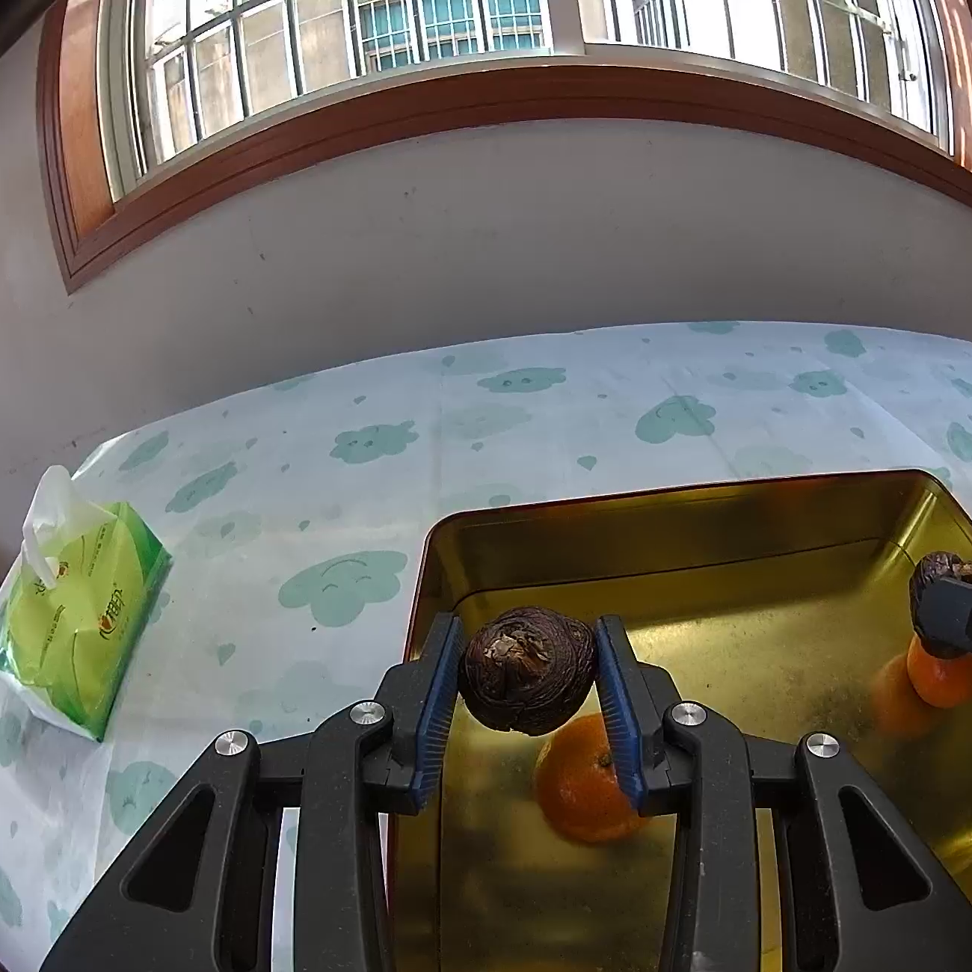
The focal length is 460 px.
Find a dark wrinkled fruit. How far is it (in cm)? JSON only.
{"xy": [528, 670], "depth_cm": 10.3}
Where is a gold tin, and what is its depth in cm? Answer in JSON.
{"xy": [674, 524], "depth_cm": 17.7}
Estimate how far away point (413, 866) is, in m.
0.096
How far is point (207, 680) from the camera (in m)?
0.172
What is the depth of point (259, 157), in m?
0.336
